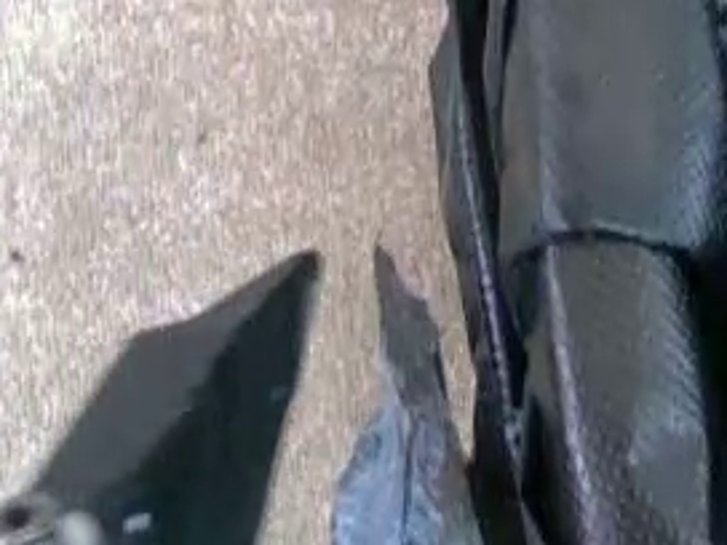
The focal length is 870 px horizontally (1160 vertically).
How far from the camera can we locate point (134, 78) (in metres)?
0.368

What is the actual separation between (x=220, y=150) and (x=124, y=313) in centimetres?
6.0

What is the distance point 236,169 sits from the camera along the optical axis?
358 millimetres

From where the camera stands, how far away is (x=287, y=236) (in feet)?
1.154

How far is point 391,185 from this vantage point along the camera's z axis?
35.1 centimetres

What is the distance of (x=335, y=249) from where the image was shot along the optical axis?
34.8 centimetres

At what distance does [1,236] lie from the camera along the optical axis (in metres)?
0.362

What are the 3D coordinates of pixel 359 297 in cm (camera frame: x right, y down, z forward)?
(0.0, 0.8, 34.3)

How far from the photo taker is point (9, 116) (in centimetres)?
37.0

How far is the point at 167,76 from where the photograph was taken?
0.367 metres

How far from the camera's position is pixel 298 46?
36.4 cm

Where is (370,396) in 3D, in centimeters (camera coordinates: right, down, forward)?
(0.4, 3.6, 33.5)

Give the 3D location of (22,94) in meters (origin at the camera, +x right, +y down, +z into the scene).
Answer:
(-0.131, -0.052, 0.371)

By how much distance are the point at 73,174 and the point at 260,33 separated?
84 mm
